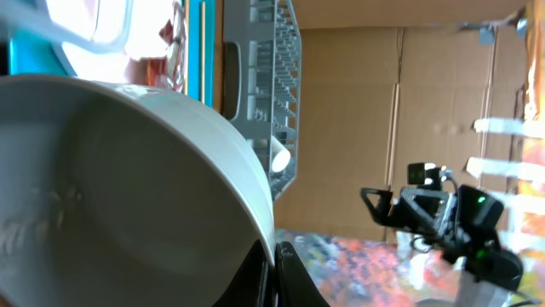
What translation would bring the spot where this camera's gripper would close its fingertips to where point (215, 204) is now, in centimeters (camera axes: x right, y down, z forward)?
(-2.6, -1.0, 3.6)

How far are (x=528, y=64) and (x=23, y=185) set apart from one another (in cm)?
130.8

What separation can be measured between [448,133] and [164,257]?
1112 millimetres

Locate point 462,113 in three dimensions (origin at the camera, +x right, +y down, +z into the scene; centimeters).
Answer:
(68.6, -14.7, 99.2)

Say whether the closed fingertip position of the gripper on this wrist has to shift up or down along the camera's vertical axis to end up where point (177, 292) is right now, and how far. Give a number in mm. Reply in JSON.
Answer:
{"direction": "down", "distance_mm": 34}

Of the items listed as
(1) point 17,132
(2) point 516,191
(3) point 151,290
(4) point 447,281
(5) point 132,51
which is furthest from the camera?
(4) point 447,281

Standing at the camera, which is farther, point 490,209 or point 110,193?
point 490,209

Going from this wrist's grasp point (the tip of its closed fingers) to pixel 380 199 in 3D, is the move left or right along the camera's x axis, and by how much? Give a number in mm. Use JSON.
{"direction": "right", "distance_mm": 205}

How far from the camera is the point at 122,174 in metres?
0.136

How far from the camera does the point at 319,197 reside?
3.523 ft

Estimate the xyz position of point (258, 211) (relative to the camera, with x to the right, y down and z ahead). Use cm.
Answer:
(-0.4, 1.6, 7.5)

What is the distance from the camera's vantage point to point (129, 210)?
0.140m

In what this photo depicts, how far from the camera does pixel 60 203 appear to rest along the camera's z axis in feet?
0.406

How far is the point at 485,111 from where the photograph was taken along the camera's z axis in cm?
98.0

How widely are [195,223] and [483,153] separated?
3.810 ft

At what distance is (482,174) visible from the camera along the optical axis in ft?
3.234

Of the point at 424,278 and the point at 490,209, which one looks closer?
the point at 490,209

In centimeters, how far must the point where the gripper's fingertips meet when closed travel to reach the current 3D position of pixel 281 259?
2.0

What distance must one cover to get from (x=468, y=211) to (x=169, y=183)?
0.529 metres

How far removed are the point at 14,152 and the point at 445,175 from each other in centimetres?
59.5

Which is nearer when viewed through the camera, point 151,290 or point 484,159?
point 151,290

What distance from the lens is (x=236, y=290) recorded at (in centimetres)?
6.1

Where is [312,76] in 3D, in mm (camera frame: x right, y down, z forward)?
(154, -303, 1072)

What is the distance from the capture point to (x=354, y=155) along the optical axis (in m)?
1.051

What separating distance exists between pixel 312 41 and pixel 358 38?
0.170 m

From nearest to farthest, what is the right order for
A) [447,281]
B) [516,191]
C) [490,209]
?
[490,209]
[516,191]
[447,281]

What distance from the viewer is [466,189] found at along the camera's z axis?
49.4cm
